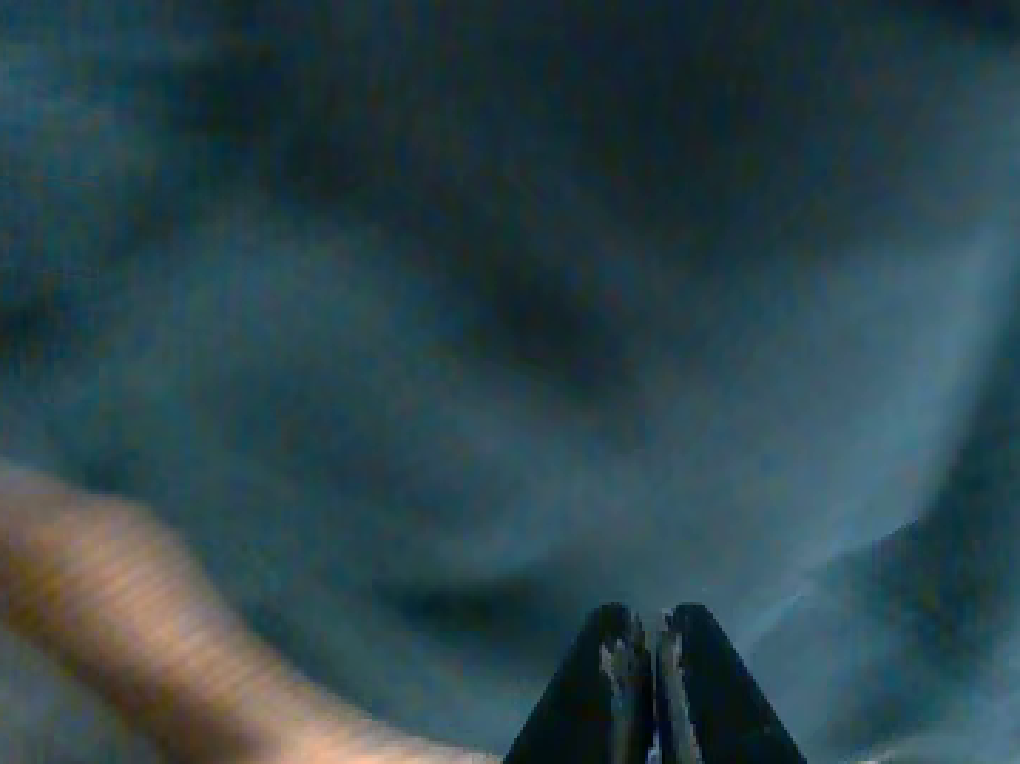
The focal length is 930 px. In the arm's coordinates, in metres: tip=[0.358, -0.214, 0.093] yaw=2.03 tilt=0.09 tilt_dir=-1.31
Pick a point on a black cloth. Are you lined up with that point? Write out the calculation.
Black cloth: pixel (691, 214)
Spot straight below the gripper: (686, 330)
Error right in the image ~ 0.000 m
Error up in the image ~ 0.021 m
Image right, in the arm's axes = (cos(yaw), sin(yaw)) = (cos(2.03), sin(2.03)) = (-0.443, 0.896)
Image up, in the arm's axes = (-sin(yaw), cos(yaw)) = (-0.896, -0.443)
Move = error right * image right + error up * image up = 0.000 * (-0.443, 0.896) + 0.021 * (-0.896, -0.443) = (-0.019, -0.009) m
Target = tip + move = (0.358, -0.214) + (-0.019, -0.009) = (0.339, -0.223) m
Length of the move = sqrt((-0.019)**2 + (-0.009)**2) = 0.021 m
Lined up (within 0.02 m)? 0.021 >= 0.02, so no
